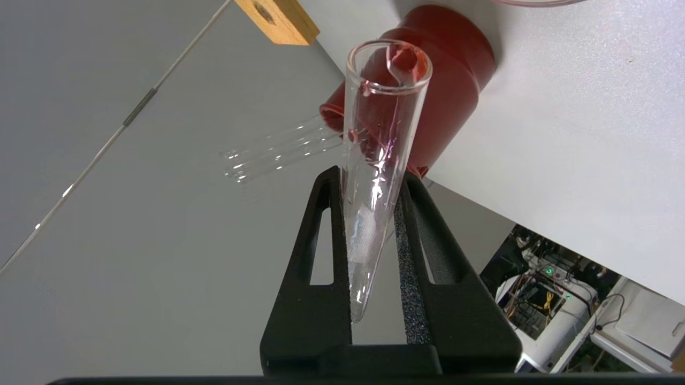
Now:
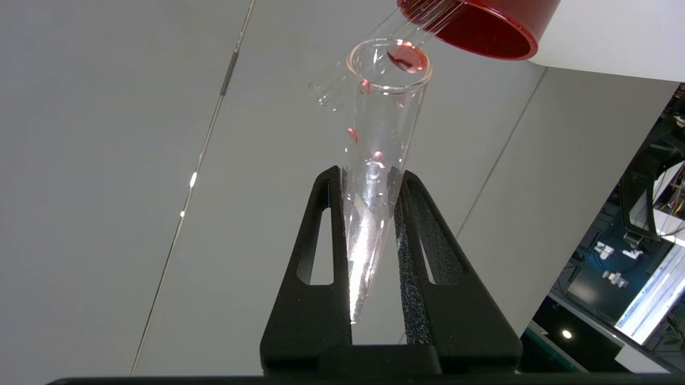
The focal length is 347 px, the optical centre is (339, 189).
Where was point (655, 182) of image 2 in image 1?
[498, 288]
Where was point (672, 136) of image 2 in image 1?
[514, 254]
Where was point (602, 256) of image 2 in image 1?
hidden
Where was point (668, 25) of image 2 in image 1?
[514, 184]
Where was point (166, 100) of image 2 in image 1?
[56, 112]
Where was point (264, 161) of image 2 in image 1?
[153, 202]
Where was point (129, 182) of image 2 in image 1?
out of view
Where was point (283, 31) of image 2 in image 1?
[213, 85]
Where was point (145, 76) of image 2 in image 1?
[38, 81]
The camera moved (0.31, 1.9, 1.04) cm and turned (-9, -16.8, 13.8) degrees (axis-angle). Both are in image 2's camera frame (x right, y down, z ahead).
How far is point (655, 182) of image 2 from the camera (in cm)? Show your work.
Match in image 1: (498, 288)
Lens distortion: small
With the camera's turn undone = (498, 288) rotated by (9, 16.8, -13.8) degrees = (655, 185)
Disparity in y = 185 − 182 = 3 px, too small to triangulate
Depth ≈ 190.1 cm
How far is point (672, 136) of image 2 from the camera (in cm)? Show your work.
Match in image 1: (514, 254)
Lens distortion: small
With the camera's turn undone = (514, 254) rotated by (9, 16.8, -13.8) degrees = (673, 140)
Disparity in y = 140 − 136 = 4 px, too small to triangulate
Depth ≈ 181.5 cm
